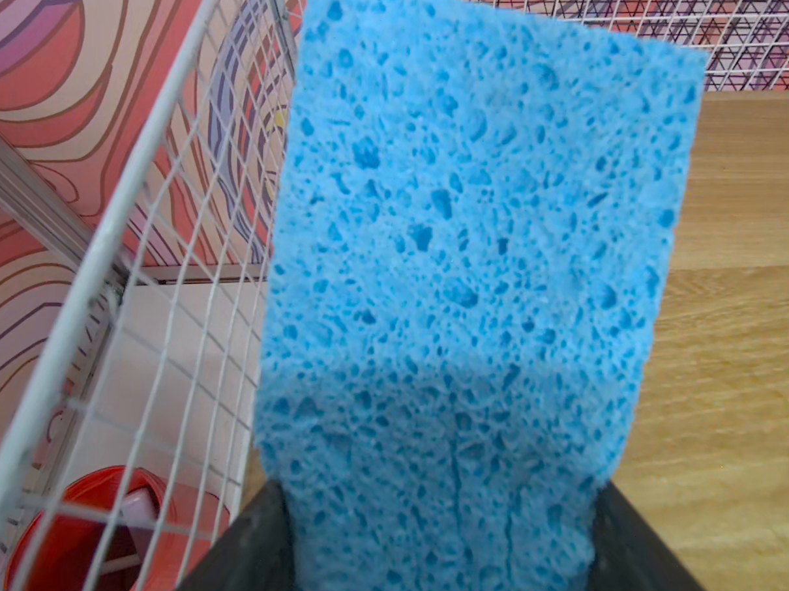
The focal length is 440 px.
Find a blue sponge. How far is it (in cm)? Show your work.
Position in the image: (470, 238)
Edge pixels: (266, 297), (644, 366)
Apparent size = √((644 − 266)² + (366 − 297)²) = 384 px
True size ≈ 6.4 cm
Distance = focal length × true size / apparent size = 440 × 6.4 / 384 = 7.3 cm
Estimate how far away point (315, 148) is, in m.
0.073
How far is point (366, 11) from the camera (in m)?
0.071
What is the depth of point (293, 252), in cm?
7.3
